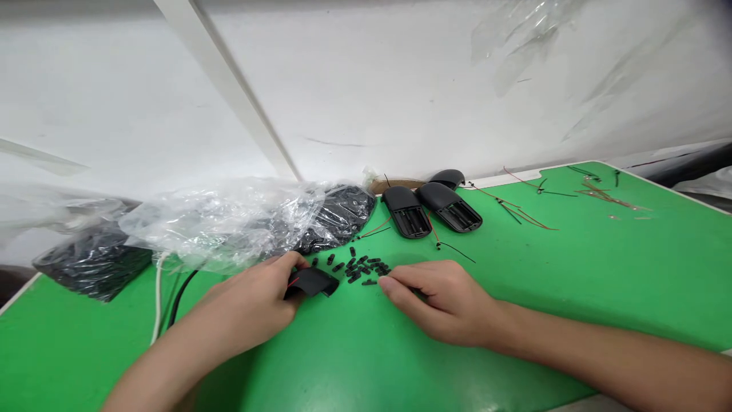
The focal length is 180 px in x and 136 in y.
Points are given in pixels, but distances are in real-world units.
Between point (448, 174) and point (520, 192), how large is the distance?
15.4cm

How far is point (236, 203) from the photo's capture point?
0.797ft

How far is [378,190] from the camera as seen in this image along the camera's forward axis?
0.382 m

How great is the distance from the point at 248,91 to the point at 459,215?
1.200 ft

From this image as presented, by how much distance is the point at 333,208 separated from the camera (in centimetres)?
30.3

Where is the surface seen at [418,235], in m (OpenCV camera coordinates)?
(0.076, 0.061, 0.287)

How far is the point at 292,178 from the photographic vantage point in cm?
30.4

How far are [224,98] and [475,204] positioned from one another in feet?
1.380

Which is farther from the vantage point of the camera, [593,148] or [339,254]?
[593,148]

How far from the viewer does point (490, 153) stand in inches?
15.46

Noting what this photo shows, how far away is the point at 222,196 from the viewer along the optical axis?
23.3 centimetres

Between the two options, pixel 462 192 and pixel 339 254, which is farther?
pixel 462 192

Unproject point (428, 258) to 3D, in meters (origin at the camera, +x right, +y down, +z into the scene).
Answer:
(0.088, 0.106, 0.274)

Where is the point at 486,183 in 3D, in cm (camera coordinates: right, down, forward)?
(25.1, -6.4, 38.8)

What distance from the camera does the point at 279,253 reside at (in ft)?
0.865

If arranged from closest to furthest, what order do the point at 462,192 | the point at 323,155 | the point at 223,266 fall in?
the point at 223,266, the point at 323,155, the point at 462,192

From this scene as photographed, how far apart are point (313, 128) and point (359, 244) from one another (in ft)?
0.793

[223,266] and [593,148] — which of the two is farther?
[593,148]

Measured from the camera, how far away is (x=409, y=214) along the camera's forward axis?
0.317m

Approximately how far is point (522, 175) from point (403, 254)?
373 mm

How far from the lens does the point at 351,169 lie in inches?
13.35

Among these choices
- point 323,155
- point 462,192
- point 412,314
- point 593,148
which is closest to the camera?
point 412,314

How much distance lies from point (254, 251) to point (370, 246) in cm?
16.5
